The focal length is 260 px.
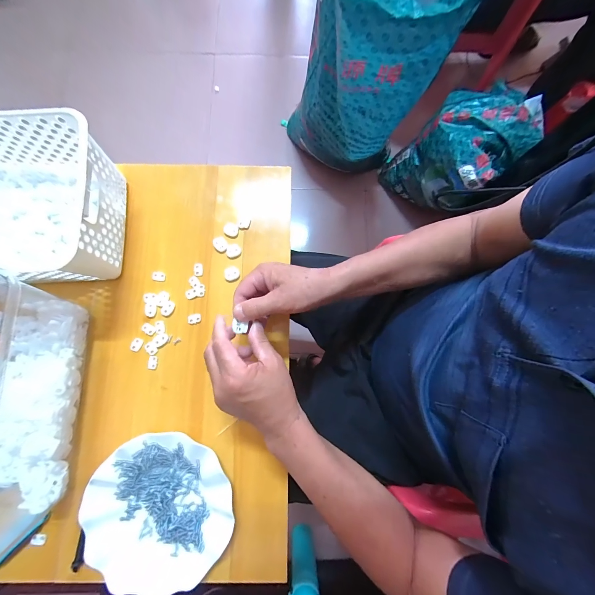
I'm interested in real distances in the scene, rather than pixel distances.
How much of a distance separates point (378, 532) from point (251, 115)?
1.463m

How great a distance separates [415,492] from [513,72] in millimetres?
1730

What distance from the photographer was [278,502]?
0.359m

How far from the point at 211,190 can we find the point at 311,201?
66.4 centimetres

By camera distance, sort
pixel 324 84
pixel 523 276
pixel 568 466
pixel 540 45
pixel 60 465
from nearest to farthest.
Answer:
pixel 568 466 → pixel 523 276 → pixel 60 465 → pixel 324 84 → pixel 540 45

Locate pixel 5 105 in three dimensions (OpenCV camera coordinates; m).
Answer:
(-1.193, -0.786, 1.077)

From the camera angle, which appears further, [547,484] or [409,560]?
[409,560]

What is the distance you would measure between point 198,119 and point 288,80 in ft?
1.555

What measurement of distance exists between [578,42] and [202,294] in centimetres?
115.9

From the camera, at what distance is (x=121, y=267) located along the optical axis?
15.81 inches

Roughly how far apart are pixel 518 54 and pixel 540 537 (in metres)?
1.721

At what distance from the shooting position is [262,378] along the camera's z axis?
0.283 meters

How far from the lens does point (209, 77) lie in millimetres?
1105

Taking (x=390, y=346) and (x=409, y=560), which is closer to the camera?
(x=409, y=560)

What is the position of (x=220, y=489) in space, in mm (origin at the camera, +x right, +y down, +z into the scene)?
(-101, 252, 345)

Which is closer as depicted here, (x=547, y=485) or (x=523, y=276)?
(x=547, y=485)

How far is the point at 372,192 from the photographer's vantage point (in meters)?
1.006

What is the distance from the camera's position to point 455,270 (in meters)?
0.357

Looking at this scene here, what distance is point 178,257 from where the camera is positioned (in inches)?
16.45

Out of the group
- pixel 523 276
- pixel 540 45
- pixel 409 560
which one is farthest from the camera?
pixel 540 45

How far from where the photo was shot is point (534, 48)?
3.664 ft

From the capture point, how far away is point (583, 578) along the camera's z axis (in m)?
0.146

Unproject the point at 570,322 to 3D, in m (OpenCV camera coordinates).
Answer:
(0.190, 0.017, 0.184)
